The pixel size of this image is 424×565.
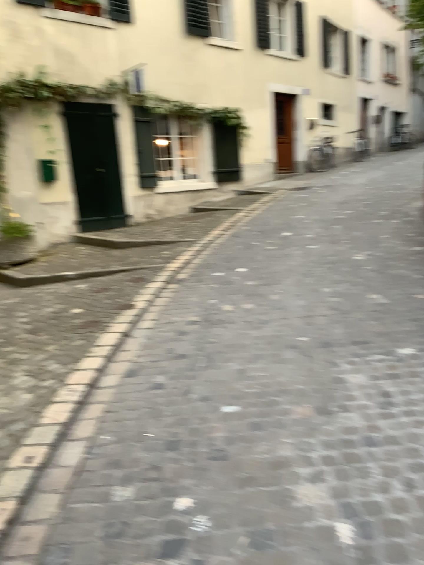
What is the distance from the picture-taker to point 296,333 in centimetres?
347

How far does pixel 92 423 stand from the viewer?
8.38 ft

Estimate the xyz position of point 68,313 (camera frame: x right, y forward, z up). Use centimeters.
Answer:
(-136, 445, -31)

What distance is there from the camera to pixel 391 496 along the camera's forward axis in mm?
1805

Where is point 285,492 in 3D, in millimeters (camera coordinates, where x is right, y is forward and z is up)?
(288, 1893, -845)

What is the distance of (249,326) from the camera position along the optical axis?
3.71m

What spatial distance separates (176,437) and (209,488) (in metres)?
0.43

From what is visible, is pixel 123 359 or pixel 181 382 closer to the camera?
pixel 181 382

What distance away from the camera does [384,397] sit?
250 cm

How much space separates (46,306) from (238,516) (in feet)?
11.4

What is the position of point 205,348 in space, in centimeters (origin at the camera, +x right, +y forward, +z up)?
(-5, 340, -49)

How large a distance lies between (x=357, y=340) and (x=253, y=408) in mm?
1079

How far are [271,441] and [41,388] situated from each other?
5.14 ft

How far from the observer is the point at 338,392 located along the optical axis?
2.59m

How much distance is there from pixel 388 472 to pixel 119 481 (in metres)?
1.14

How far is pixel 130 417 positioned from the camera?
2592mm

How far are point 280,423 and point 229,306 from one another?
192 centimetres

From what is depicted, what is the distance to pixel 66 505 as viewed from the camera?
6.42ft

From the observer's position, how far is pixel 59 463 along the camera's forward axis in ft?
7.34
